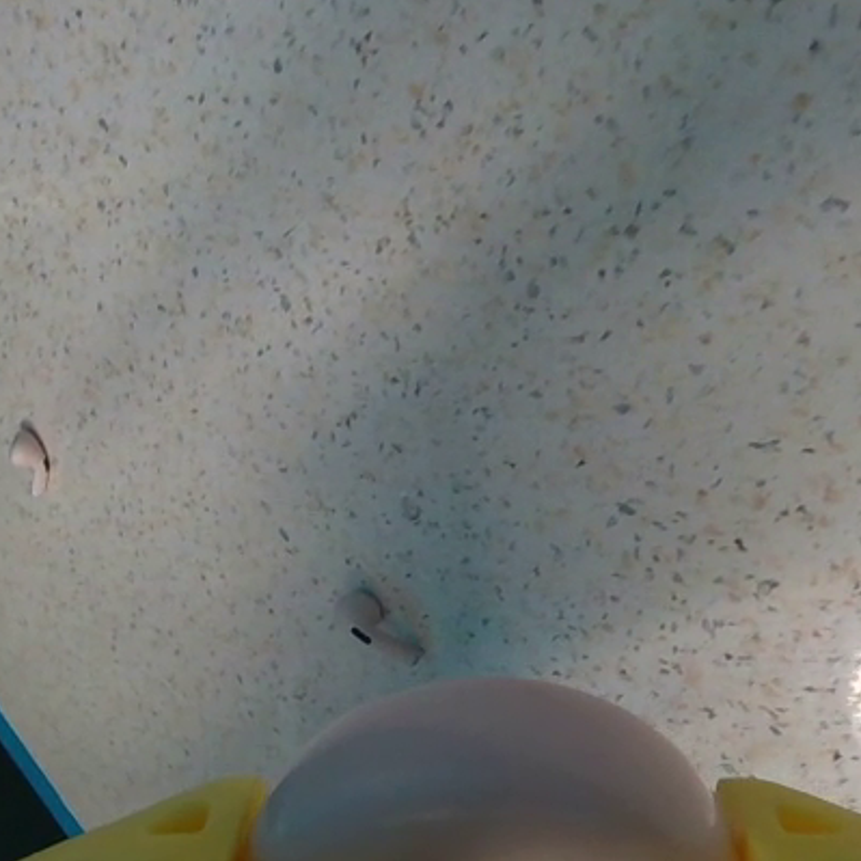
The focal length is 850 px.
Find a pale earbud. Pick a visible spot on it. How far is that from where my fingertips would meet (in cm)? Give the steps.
Where the fingertips would meet: pixel (496, 829), depth ≈ 9.3 cm
Pale earbud: pixel (359, 609), depth ≈ 28.7 cm
Forward = object depth − fingertip depth = 28.7 − 9.3 = 19.4 cm
Right of the fingertips ≈ -4.4 cm
Down from the fingertips ≈ -0.3 cm
Straight-line distance = √(forward² + right² + down²) = √(19.4² + (-4.4)² + (-0.3)²) = 19.9 cm
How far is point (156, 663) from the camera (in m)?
0.400
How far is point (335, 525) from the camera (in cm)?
28.0
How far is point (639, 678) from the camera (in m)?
0.233
